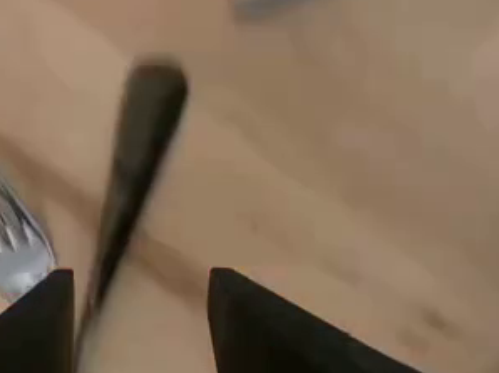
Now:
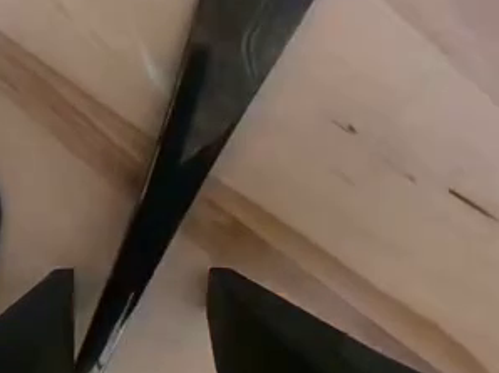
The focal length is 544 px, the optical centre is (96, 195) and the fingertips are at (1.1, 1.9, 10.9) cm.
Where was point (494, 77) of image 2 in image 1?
[337, 191]
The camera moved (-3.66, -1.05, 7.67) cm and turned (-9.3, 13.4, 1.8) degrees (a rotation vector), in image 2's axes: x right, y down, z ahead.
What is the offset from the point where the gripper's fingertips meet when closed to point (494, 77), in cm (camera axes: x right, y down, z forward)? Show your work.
Same point in image 1: (337, 191)
Lens distortion: small
Without the rotation = (337, 191) rotated by (9.3, -13.4, -1.8) degrees = (197, 100)
Disparity in x = 197 - 494 = -297 px
Pixels from centre = 197 - 96 = 101 px
Depth = (focal length · move right - pixels from centre · move ahead) / disparity = (544 · (-3.66) - 101 · 7.67) / (-297) = (-1991.04 - 774.67) / (-297) = -2765.71 / (-297) = 9.3 cm
Right of the camera = (x - centre x) · depth / focal length = (494 - 96) · 9.3 / 544 = 6.8 cm
Down from the camera = (y - centre y) · depth / focal length = (77 - 195) · 9.3 / 544 = -2.0 cm
From the fingertips = (right, down, depth) - fingertips = (6.8, -2.0, 9.3) - (1.1, 1.9, 10.9) = (5.7, -3.9, -1.6) cm
Between the fingers? no
